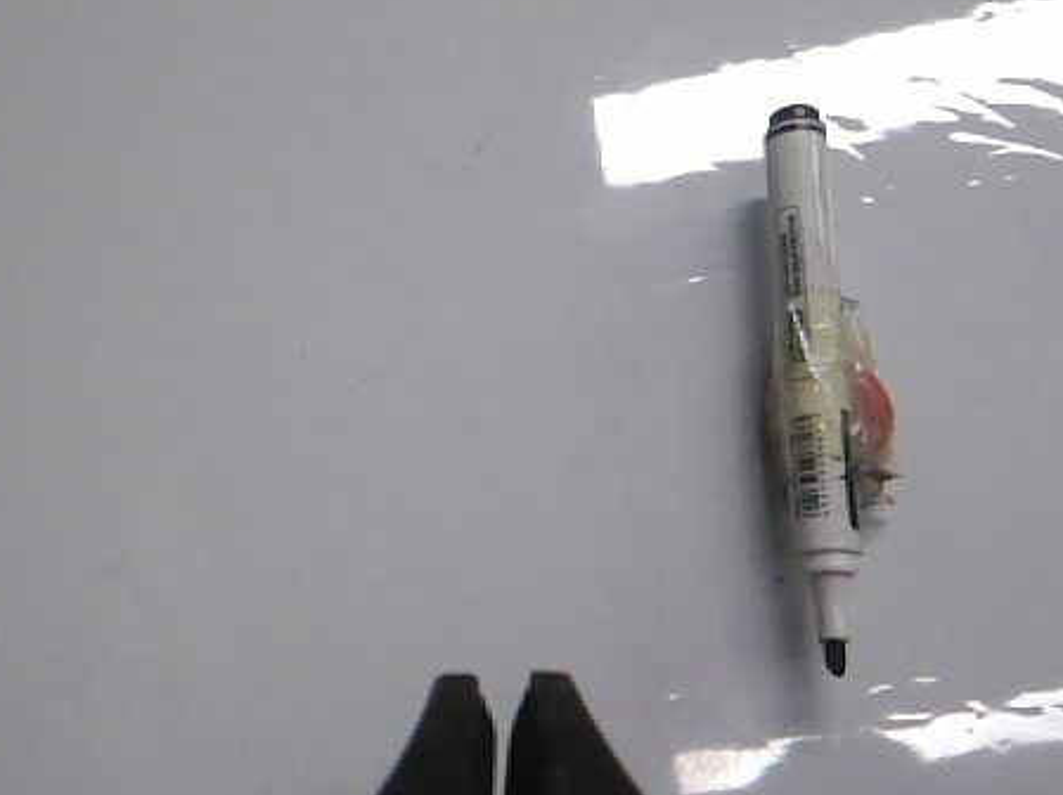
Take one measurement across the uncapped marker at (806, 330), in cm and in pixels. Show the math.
Physical size ≈ 13.5 cm
Opposite edges: (784, 108), (841, 675)
Apparent size = √((841 − 784)² + (675 − 108)²) = 570 px
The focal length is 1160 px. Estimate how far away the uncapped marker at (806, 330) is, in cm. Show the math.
Depth = focal length × physical size / apparent size = 1160 × 13.5 / 570 = 27.5 cm
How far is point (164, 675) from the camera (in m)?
0.277
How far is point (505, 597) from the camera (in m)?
0.278
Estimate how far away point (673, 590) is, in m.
0.277
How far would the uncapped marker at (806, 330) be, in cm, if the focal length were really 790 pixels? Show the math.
Depth = focal length × physical size / apparent size = 790 × 13.5 / 570 = 18.7 cm
